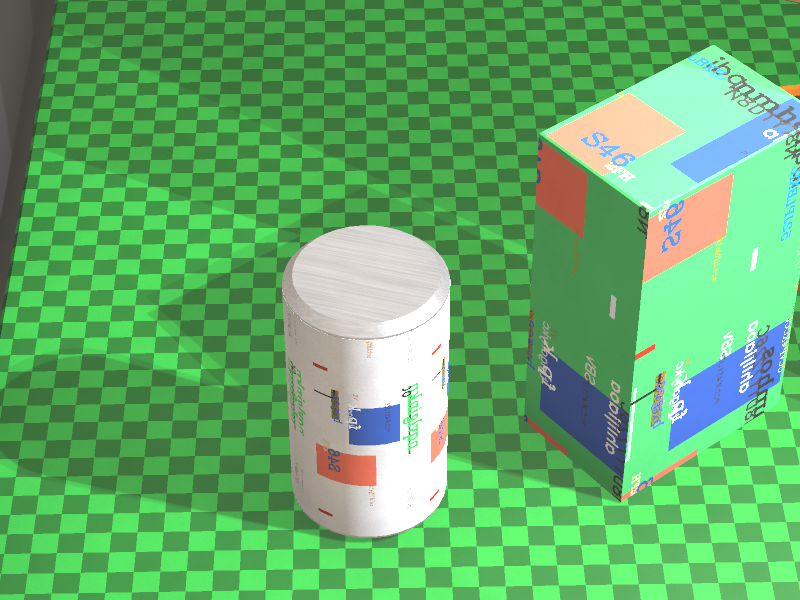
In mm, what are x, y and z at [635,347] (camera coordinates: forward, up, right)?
(864, -19, 94)

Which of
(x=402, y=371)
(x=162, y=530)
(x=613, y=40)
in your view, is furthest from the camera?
(x=613, y=40)

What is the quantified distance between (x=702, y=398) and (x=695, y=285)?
0.07 metres

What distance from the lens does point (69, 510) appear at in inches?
36.31

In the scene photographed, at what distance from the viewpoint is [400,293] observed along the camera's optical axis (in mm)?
841

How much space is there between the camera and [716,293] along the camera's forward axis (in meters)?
0.88

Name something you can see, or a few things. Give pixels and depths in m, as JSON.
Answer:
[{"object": "box", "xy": [663, 269], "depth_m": 0.845}]

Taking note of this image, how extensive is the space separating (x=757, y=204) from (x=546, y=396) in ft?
0.44

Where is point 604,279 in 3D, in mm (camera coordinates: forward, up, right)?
(861, 8, 81)

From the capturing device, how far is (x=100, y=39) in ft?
3.86

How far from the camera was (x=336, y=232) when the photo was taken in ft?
2.85

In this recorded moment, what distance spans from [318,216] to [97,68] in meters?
0.17

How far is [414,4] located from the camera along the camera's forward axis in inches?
47.29

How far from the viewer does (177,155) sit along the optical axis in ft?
3.62

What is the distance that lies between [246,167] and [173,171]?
37 mm

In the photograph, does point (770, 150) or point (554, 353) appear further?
point (554, 353)

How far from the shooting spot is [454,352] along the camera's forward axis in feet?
3.26

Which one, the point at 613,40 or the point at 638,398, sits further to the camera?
the point at 613,40
